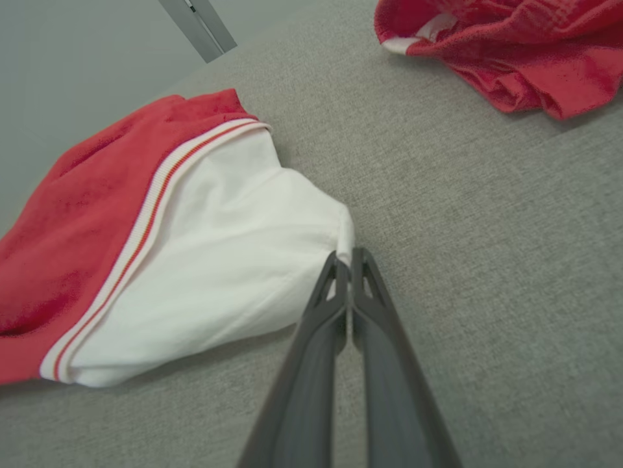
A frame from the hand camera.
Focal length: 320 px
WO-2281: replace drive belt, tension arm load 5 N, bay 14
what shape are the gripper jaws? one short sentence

They are long and taper to narrow tips.

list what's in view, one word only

Clothes

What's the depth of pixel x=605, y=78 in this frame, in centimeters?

roughly 11 centimetres

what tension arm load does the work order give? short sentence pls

The tension arm load is 5 N.

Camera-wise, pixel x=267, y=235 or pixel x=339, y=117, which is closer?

pixel x=267, y=235

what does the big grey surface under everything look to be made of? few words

Woven fabric

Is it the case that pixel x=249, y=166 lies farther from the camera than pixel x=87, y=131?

nope

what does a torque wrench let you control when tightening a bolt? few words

The tightening torque applied

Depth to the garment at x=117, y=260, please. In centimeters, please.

roughly 16 centimetres

